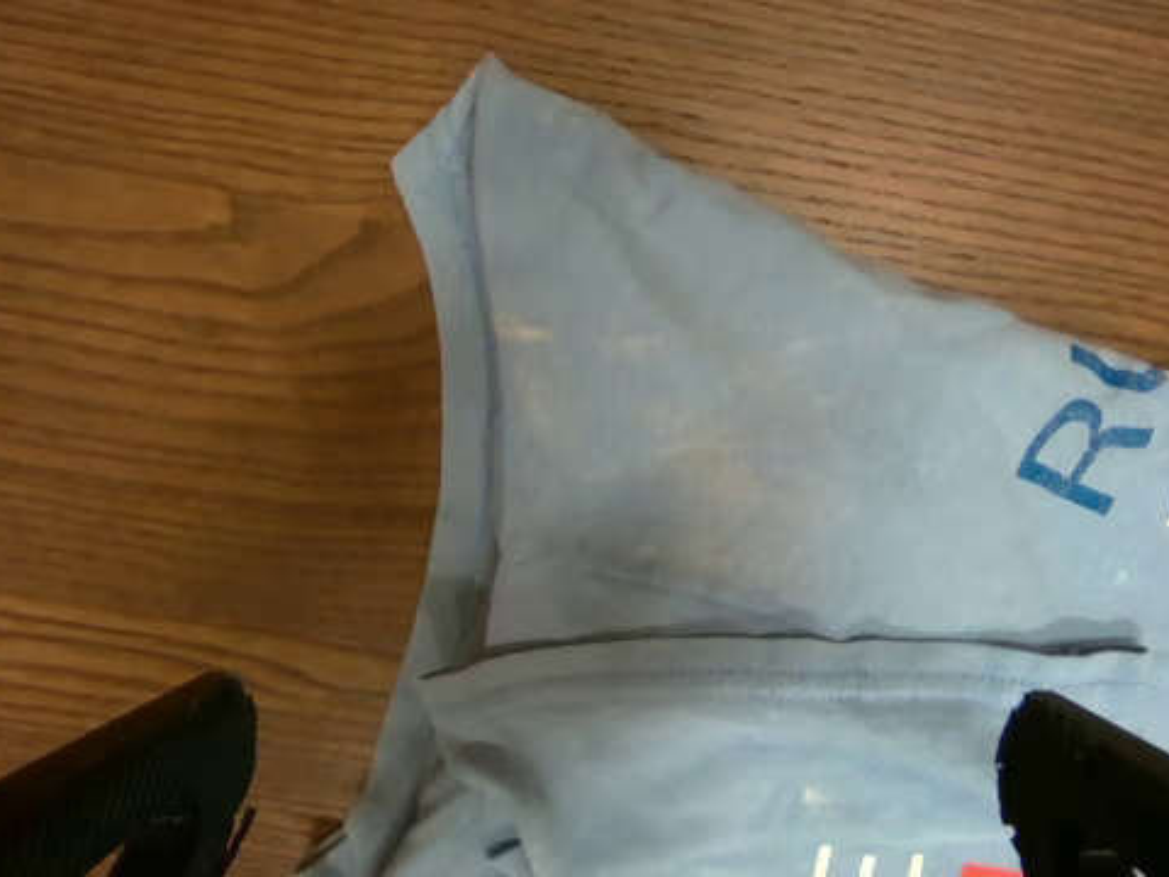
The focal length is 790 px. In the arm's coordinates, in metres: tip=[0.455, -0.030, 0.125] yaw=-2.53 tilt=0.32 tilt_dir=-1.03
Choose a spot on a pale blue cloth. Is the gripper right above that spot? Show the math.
Pale blue cloth: at (785, 459)
Where the gripper would land: (619, 501)
Gap right in the image ≈ 0.045 m
Gap up in the image ≈ 0.014 m
Image right, in the arm's axes = (cos(yaw), sin(yaw)) = (cos(-2.53), sin(-2.53)) = (-0.819, -0.574)
Image up, in the arm's axes = (-sin(yaw), cos(yaw)) = (0.574, -0.819)
Move = gap right × image right + gap up × image up = 0.045 × (-0.819, -0.574) + 0.014 × (0.574, -0.819) = (-0.029, -0.037) m
Goal = tip + move = (0.455, -0.030) + (-0.029, -0.037) = (0.426, -0.067) m
Distance to move = √((-0.029)² + (-0.037)²) = 0.047 m
Lined up (within 0.02 m)? 0.047 ≥ 0.02, so no
